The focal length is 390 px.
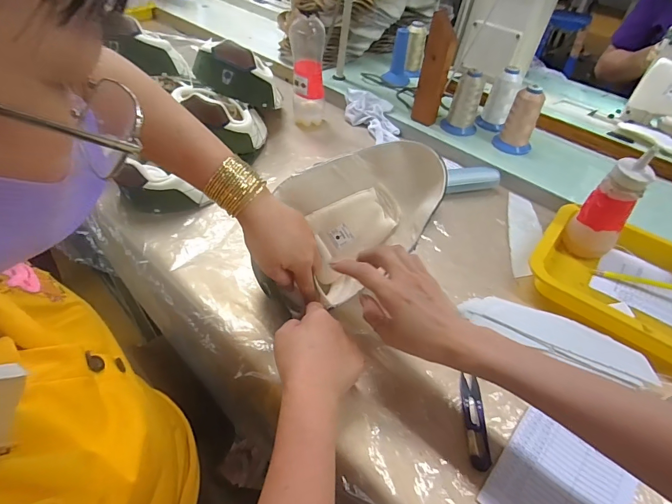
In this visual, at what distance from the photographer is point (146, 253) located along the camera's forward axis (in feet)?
1.787

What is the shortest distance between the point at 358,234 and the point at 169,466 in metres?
0.309

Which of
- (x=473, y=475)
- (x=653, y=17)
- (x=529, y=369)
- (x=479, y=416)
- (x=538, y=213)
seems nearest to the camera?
(x=529, y=369)

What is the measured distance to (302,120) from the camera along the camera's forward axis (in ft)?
2.582

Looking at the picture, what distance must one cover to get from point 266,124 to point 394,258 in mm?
526

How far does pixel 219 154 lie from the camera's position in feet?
1.263

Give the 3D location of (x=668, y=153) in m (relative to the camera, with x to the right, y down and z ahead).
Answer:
(0.592, -0.176, 0.696)

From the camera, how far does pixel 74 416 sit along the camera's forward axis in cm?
24.0

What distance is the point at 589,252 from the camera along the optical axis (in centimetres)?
54.9

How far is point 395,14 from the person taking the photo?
3.173ft

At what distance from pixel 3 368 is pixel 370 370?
323mm

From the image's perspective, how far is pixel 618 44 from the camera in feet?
3.352

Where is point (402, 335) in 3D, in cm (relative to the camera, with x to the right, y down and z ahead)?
(6.2, 7.8, 36.5)

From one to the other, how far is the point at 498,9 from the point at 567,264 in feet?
1.881

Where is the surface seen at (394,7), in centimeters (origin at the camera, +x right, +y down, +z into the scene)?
(14.4, -59.9, 95.7)

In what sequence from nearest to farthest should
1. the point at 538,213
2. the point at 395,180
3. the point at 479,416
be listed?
1. the point at 479,416
2. the point at 395,180
3. the point at 538,213

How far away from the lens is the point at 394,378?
0.428 metres

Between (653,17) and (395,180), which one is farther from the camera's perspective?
(653,17)

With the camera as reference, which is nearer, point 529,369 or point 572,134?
point 529,369

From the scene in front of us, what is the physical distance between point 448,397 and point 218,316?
0.278m

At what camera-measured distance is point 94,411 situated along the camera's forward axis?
253 mm

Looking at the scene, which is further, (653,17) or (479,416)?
(653,17)

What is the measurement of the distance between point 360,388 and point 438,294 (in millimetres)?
135
